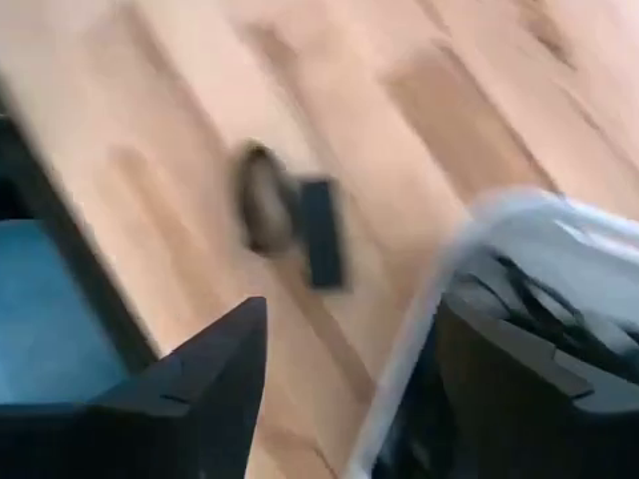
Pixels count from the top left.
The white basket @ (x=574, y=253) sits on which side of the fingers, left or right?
Right.
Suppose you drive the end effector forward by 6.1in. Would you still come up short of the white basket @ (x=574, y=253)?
No.
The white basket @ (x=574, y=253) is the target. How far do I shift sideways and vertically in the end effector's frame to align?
Right 4.7in, down 1.0in.
